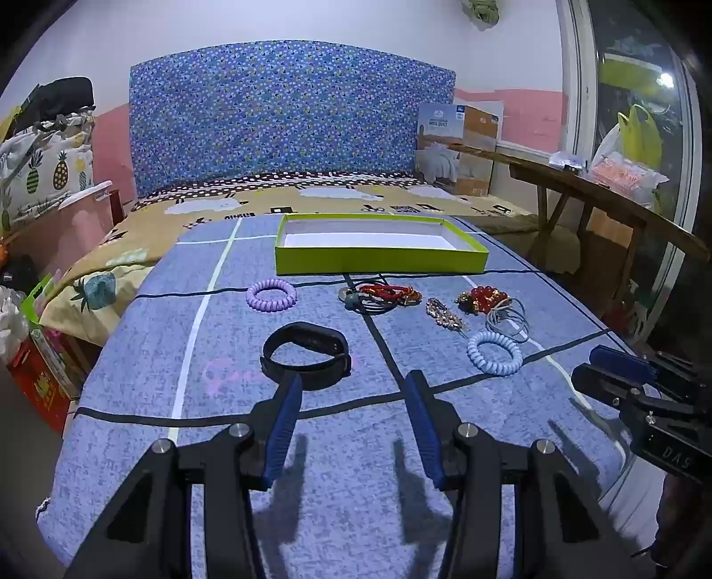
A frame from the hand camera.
The camera's distance to the spot at pixel <240, 176> is greater than its distance to the spot at pixel <368, 234> by 83.8 cm.
The camera's distance to the spot at pixel <292, 246> is greater than its distance to the green box @ <378, 263> by 6.6 cm.
The camera's distance to the spot at pixel <306, 114> is greater than its distance to the spot at pixel <510, 307> by 91.9 cm.
The camera's distance to the spot at pixel <478, 291> is greater than its distance to the spot at pixel <357, 329> by 5.5 cm.
The green box @ <378, 263> lies at a distance from the spot at pixel <510, 307> of about 16.7 cm.
